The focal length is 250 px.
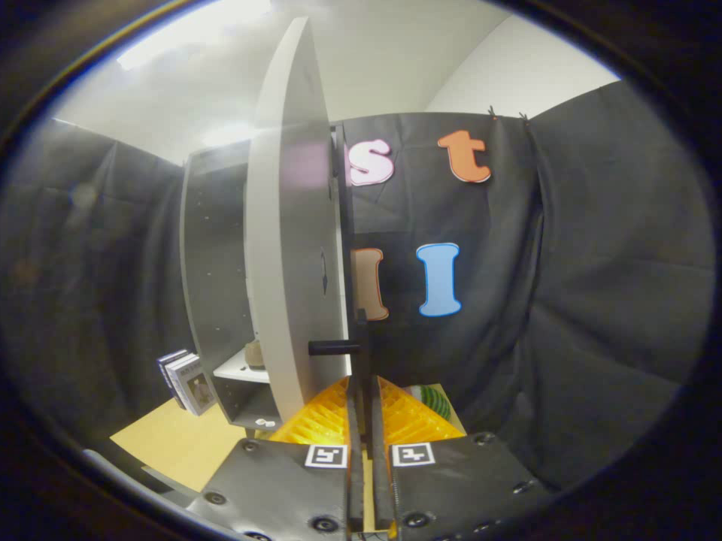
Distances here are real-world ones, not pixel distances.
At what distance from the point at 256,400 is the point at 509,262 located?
105.2 cm

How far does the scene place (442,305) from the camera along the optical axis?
938 mm

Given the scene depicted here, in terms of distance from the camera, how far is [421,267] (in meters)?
0.947

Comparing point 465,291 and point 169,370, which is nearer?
point 169,370

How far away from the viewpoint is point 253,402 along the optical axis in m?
0.618

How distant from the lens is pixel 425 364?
0.995 m

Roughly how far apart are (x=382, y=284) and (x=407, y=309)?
0.519 ft

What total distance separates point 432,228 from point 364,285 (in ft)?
1.251

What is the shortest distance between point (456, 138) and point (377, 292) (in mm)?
820

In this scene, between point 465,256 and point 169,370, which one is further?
point 465,256

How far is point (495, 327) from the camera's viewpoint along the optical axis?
2.907ft

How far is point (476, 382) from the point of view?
0.937 meters

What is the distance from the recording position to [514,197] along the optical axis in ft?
2.559

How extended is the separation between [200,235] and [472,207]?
2.998ft

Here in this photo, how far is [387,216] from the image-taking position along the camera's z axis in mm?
955

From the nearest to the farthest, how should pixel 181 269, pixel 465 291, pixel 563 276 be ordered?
pixel 181 269 → pixel 563 276 → pixel 465 291

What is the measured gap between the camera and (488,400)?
94.8cm

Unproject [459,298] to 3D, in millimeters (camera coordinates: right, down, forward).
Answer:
(393, 126, 919)

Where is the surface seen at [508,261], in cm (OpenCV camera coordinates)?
(55.9, -4.3, 82.2)

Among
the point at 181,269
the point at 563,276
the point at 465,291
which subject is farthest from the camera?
the point at 465,291

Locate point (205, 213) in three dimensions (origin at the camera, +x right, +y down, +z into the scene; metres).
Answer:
(-0.398, -0.172, 0.529)

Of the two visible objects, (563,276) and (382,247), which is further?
(382,247)

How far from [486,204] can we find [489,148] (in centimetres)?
28.5
